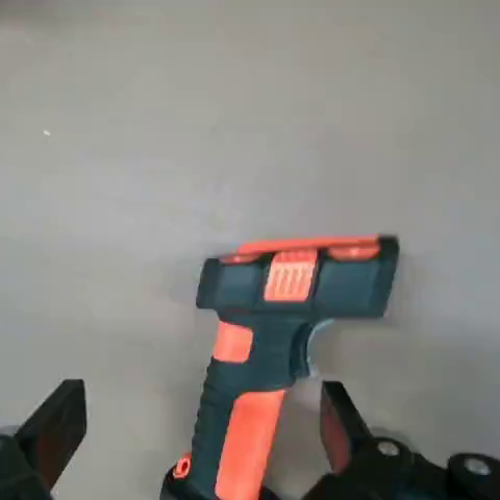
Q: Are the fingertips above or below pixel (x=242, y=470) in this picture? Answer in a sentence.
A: The fingertips appear above pixel (x=242, y=470) in the picture.
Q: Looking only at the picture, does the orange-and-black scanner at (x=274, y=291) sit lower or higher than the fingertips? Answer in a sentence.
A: In the picture, the orange-and-black scanner at (x=274, y=291) appears higher than the fingertips.
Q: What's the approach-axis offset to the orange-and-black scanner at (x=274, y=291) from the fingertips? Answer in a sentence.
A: Measured along the approach axis, the fingertips are short of the orange-and-black scanner at (x=274, y=291) by 0.048 metres.
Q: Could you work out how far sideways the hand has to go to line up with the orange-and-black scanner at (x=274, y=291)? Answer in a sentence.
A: Compared with the fingertips, the orange-and-black scanner at (x=274, y=291) sits off to the side by 0.031 metres right.
